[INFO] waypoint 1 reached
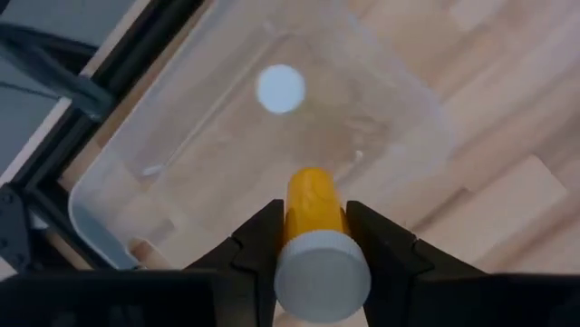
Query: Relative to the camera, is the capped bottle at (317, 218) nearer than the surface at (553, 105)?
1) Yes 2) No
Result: 1) Yes
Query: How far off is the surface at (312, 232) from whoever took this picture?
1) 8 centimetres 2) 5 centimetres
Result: 1) 8 centimetres
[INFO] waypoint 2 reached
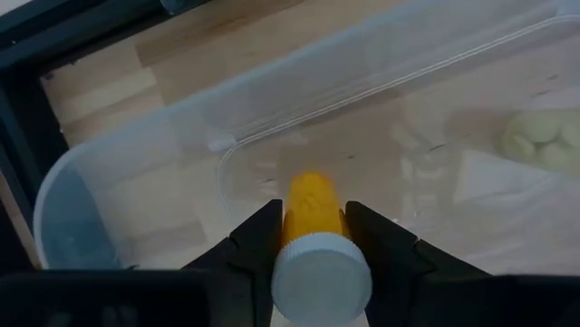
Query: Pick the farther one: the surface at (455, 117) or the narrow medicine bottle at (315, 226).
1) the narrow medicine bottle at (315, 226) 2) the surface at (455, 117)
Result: 2) the surface at (455, 117)
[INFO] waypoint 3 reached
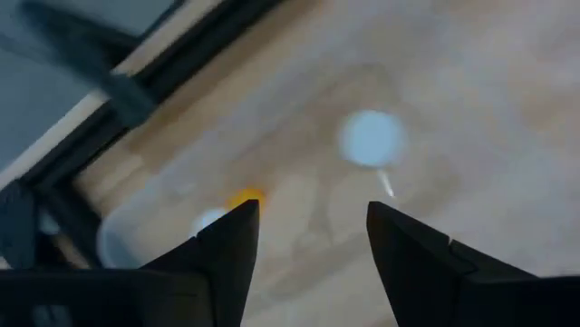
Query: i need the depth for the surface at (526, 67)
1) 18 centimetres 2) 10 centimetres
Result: 1) 18 centimetres
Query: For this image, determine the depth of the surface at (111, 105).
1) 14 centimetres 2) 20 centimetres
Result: 2) 20 centimetres
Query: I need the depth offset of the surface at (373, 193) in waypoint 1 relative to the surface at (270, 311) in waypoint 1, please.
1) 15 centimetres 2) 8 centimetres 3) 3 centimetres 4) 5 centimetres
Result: 1) 15 centimetres
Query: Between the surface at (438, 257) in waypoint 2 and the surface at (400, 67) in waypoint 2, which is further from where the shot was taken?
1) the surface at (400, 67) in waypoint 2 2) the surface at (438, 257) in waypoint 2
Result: 1) the surface at (400, 67) in waypoint 2
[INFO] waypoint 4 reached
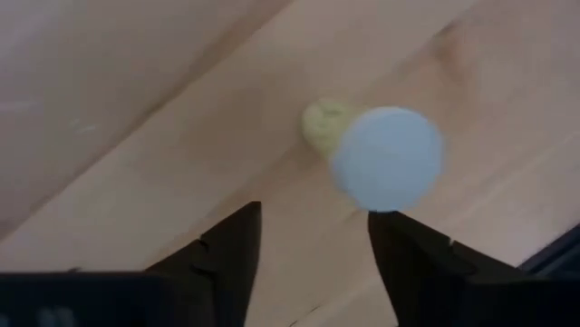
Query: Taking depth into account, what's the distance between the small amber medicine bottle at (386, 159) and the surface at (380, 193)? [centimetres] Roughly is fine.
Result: 1 centimetre
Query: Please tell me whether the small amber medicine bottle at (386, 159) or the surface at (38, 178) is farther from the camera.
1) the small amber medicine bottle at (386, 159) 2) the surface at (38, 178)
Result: 2) the surface at (38, 178)
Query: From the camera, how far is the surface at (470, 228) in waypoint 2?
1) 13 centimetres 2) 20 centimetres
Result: 1) 13 centimetres
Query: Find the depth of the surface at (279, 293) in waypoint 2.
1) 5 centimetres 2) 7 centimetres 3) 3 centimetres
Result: 2) 7 centimetres
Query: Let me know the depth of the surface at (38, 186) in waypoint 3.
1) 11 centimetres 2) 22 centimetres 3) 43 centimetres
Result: 2) 22 centimetres
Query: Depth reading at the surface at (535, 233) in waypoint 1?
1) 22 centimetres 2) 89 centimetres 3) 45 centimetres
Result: 1) 22 centimetres
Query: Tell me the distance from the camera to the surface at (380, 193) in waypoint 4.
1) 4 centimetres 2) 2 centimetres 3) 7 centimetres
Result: 3) 7 centimetres
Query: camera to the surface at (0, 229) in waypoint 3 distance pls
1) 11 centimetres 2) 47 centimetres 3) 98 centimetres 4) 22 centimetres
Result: 4) 22 centimetres
